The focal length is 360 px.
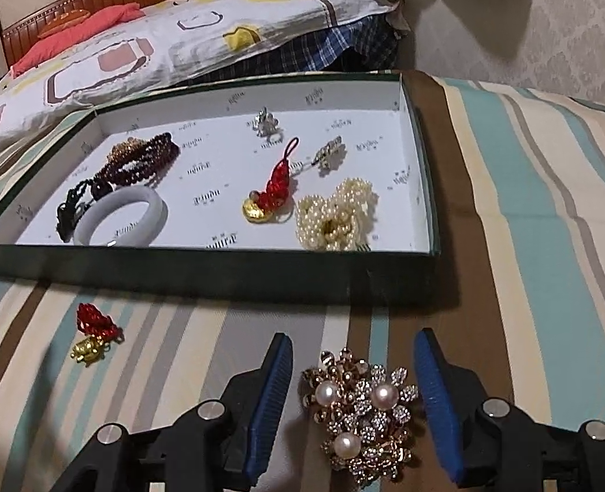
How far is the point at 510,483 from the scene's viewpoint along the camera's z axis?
4.7 centimetres

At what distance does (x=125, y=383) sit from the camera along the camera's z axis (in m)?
0.139

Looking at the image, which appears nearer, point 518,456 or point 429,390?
point 518,456

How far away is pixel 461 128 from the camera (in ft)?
0.839

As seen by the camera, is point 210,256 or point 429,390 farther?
point 210,256

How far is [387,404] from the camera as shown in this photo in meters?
0.104

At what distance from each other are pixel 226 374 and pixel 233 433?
69 millimetres

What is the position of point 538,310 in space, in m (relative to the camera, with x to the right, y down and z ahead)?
(0.107, 0.029, 0.134)

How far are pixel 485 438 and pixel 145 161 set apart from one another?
28.4 cm

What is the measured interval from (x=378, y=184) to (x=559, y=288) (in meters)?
0.123

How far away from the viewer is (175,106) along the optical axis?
1.041 feet

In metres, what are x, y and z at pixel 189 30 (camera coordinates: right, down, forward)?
(-0.283, -0.504, 0.701)

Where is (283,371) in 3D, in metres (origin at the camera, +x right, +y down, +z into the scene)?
(-0.007, 0.038, 0.105)

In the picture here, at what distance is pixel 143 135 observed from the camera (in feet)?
1.065

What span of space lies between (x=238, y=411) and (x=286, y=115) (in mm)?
270

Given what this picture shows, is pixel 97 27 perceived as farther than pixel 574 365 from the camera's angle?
Yes

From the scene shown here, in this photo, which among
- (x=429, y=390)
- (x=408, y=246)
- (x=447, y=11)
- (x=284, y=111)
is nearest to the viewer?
(x=429, y=390)

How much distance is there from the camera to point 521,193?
0.193 metres

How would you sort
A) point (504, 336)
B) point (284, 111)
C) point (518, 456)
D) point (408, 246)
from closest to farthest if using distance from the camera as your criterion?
point (518, 456)
point (504, 336)
point (408, 246)
point (284, 111)

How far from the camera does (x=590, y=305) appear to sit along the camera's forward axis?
0.427 ft

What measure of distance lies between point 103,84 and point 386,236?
0.690 meters

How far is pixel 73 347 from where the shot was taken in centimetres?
15.5

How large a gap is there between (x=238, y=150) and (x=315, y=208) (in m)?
0.114
